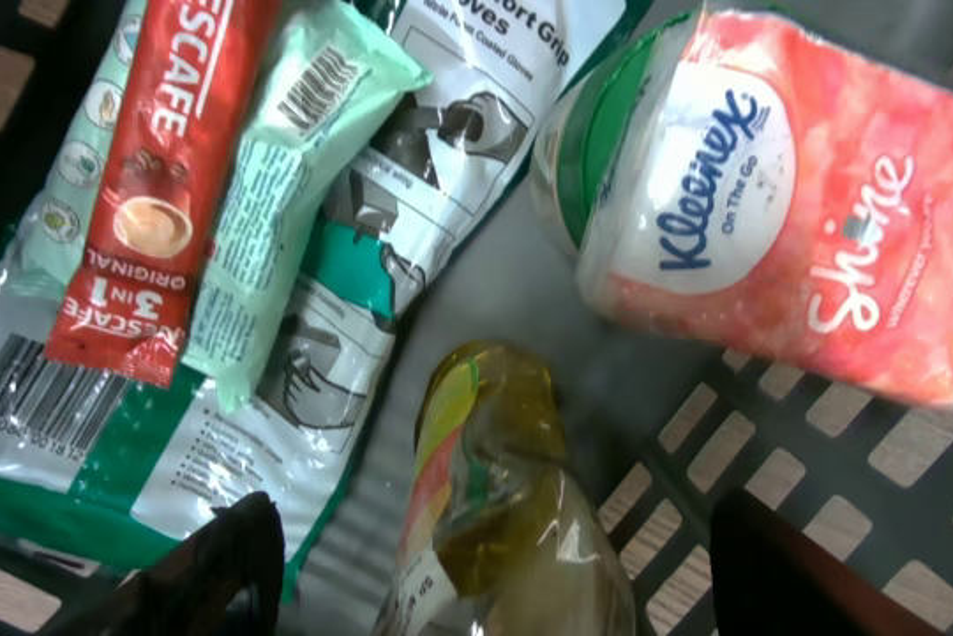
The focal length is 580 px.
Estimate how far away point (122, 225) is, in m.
0.152
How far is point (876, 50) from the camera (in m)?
0.193
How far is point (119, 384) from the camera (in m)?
0.190
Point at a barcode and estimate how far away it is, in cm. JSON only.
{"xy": [318, 90], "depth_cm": 15.7}
